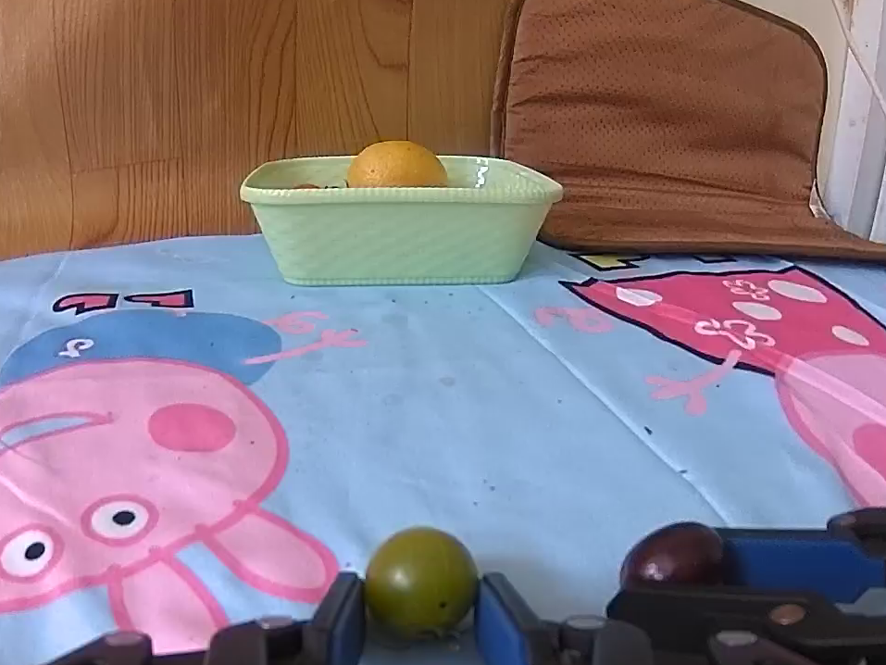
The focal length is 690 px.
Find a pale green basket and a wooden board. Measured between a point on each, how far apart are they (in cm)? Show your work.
Pale green basket: at (468, 232), depth ≈ 33.6 cm
Wooden board: at (63, 14), depth ≈ 36.3 cm
Offset across the image ≈ 33.2 cm
Depth offset = 36.3 - 33.6 = 2.7 cm
Straight-line distance = sqrt(offset across the image^2 + depth offset^2) = sqrt(33.2^2 + 2.7^2) = 33.3 cm
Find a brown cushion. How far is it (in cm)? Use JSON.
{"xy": [675, 106], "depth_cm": 52.5}
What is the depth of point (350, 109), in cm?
48.1
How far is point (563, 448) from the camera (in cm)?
22.5
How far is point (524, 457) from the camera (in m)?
0.220
